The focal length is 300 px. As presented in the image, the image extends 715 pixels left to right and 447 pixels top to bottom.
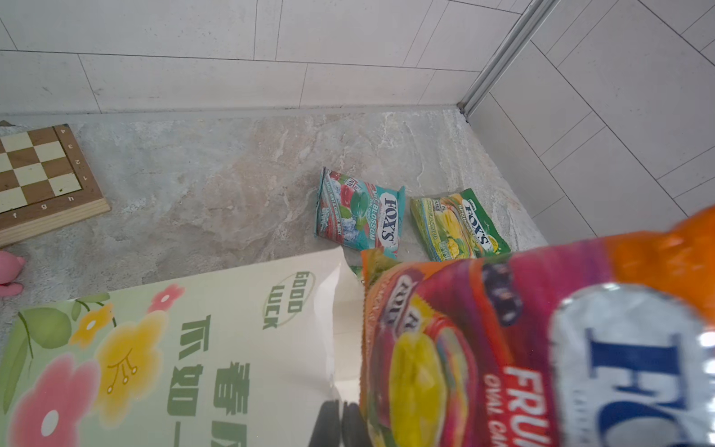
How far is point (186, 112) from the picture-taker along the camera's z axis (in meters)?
0.486

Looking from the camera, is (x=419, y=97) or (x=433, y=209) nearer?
(x=433, y=209)

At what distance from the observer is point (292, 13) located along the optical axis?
481 millimetres

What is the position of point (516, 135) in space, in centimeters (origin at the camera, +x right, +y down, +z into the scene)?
(39.0, -20.0, 78.7)

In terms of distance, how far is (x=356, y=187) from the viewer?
525 mm

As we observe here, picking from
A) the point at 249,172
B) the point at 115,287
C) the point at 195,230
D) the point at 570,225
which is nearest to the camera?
the point at 115,287

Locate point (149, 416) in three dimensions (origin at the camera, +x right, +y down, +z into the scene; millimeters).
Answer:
(-106, 92, 141)

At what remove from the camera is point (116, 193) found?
0.378 meters

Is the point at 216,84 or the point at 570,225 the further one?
the point at 570,225

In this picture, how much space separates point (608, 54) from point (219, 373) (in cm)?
81.2

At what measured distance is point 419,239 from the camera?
0.535m

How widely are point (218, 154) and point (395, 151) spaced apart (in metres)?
0.339

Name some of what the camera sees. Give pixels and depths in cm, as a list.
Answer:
- bag (197, 377): 14.3 cm

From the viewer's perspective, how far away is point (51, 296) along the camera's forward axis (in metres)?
0.299

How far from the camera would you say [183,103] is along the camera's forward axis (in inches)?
19.95

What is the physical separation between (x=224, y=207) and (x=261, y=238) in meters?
0.068

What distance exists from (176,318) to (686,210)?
770 millimetres

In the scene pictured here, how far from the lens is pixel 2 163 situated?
319 mm
